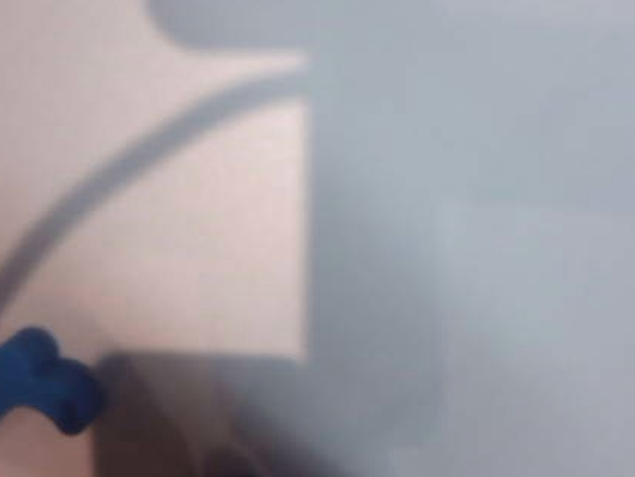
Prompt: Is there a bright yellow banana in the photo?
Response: No, there is no bright yellow banana in the photo.

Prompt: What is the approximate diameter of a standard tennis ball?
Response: About 6.7 centimetres.

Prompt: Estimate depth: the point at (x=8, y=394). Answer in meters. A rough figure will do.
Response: approximately 0.10 metres

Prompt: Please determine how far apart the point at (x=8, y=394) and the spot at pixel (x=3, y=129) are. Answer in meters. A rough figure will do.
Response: approximately 0.04 metres

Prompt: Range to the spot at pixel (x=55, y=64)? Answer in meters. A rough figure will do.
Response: approximately 0.09 metres

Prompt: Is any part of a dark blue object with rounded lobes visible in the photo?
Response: Yes, a dark blue object with rounded lobes is partly visible at the lower left.

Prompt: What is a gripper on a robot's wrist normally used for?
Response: It is normally used for grasping, holding and moving objects.

